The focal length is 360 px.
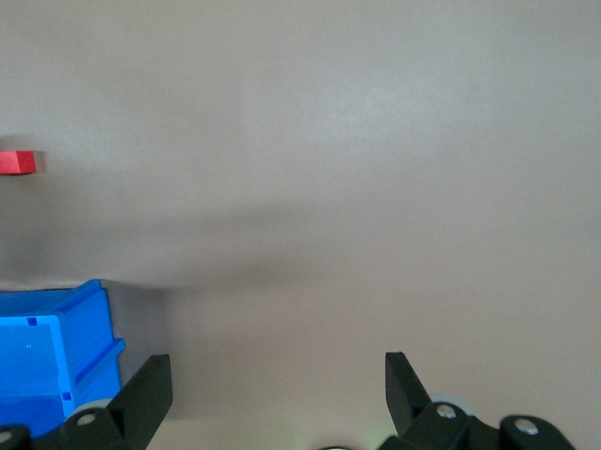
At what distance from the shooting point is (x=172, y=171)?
1.961 feet

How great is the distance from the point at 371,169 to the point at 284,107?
17.0cm

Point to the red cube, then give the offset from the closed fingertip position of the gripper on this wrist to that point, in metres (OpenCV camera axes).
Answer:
[17,163], offset (-0.438, -0.159, 0.402)

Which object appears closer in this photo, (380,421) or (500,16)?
(500,16)

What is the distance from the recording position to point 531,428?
0.09 meters

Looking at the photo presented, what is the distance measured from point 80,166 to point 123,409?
60.4 centimetres

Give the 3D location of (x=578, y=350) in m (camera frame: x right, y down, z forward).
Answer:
(0.484, 0.217, 0.631)

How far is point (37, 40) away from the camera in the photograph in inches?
22.29

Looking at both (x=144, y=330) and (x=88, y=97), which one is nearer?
(x=88, y=97)

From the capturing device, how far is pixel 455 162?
57.7 centimetres

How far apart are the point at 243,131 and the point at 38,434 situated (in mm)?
605

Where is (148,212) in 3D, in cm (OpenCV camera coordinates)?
(-26.1, -2.4, 61.3)

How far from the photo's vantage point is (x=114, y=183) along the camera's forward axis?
1.988 ft

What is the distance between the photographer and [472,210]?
0.59 m

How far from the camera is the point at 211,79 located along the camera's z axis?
567 mm

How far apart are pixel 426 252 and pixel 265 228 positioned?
0.27 meters

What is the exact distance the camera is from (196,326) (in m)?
0.65

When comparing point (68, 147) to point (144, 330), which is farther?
point (144, 330)
